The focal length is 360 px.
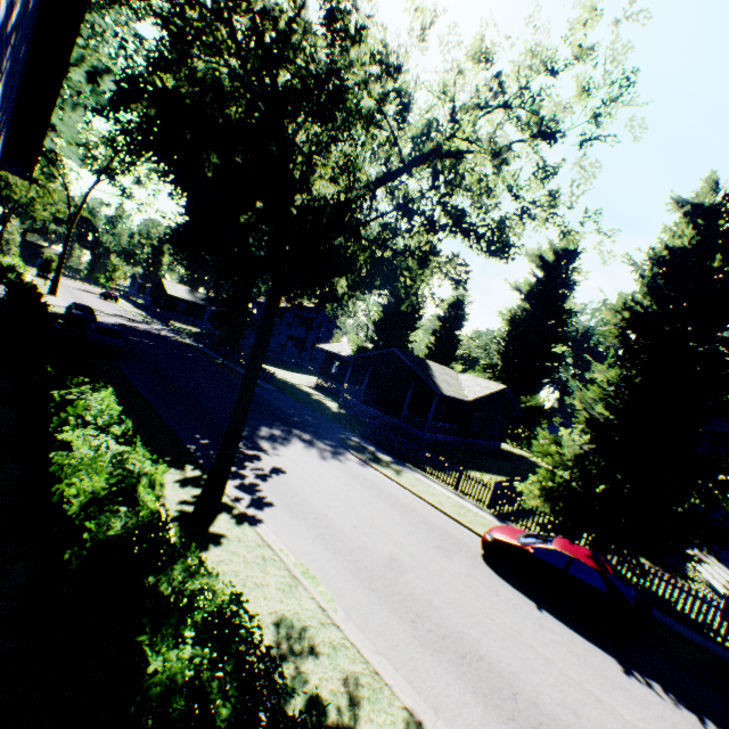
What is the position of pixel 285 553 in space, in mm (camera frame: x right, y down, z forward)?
(-2036, 4849, 9375)

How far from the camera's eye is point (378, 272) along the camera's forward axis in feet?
26.8

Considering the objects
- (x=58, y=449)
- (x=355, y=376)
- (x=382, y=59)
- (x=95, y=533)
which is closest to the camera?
(x=95, y=533)

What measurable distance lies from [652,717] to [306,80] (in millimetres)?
17822

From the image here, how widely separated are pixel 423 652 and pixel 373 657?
1.35 metres

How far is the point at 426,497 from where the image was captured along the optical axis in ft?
55.1

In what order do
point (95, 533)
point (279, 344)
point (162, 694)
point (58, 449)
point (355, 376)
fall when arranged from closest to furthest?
1. point (162, 694)
2. point (95, 533)
3. point (58, 449)
4. point (355, 376)
5. point (279, 344)

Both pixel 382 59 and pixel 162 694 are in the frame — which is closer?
pixel 162 694

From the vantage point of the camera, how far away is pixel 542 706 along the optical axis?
7184 mm

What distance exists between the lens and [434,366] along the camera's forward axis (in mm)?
33906

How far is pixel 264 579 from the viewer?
801 centimetres

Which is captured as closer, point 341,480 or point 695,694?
point 695,694

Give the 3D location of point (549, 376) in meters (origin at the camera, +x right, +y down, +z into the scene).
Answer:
(19.69, 1.27, 38.78)

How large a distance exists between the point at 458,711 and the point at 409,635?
5.36 ft

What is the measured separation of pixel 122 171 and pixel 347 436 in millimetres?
43578

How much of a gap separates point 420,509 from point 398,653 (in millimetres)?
8187

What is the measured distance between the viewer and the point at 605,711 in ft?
25.0

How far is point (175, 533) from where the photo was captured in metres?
5.70

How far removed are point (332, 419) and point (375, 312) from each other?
18.7 metres

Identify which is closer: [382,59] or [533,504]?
[382,59]

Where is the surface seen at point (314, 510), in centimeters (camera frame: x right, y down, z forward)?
(-165, 487, 1212)

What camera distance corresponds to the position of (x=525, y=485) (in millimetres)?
17250

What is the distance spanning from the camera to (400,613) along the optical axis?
28.0 feet
